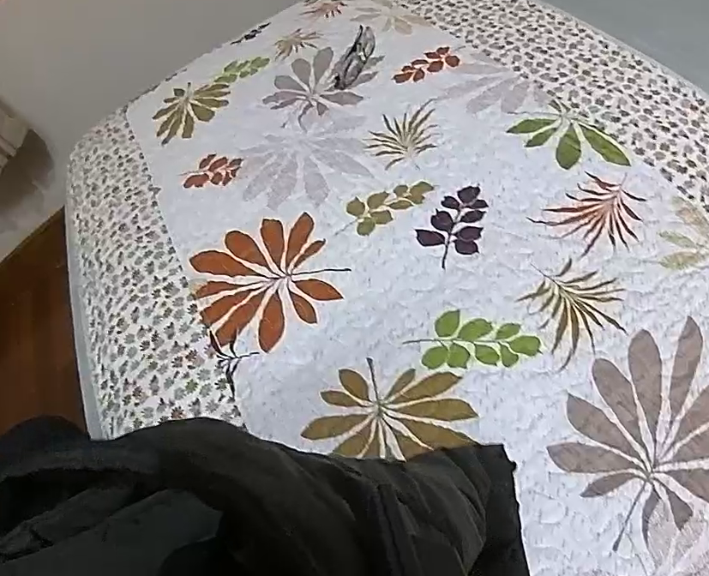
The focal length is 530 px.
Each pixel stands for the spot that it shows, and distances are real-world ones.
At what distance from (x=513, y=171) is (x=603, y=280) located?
154 mm

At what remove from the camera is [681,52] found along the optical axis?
0.558 metres

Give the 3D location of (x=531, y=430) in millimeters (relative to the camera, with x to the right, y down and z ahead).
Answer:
(139, 106, 380)

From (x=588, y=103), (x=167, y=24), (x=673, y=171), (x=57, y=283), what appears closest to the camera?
(x=673, y=171)

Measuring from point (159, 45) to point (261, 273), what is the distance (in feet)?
3.559

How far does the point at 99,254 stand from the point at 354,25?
520 mm

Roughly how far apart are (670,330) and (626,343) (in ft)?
0.146

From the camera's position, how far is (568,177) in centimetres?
50.5

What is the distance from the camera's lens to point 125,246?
2.036 feet

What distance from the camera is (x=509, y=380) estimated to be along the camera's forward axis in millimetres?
408

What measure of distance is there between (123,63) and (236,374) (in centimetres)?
117.2

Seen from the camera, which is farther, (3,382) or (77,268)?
(3,382)

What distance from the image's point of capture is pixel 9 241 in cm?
141.1

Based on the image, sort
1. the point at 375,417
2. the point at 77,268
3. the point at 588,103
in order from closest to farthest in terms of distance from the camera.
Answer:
the point at 375,417 < the point at 588,103 < the point at 77,268

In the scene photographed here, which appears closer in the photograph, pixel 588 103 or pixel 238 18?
pixel 588 103

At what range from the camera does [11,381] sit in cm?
133.7

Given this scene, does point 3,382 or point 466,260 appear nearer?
point 466,260

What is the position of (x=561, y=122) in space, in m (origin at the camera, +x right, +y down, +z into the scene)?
(0.235, -0.193, 0.547)

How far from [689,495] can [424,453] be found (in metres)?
0.208

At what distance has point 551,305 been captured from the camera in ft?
1.436

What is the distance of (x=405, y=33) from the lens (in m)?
0.727

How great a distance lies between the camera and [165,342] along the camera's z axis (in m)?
0.517

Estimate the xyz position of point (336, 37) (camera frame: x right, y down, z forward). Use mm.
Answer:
(-21, -396, 762)
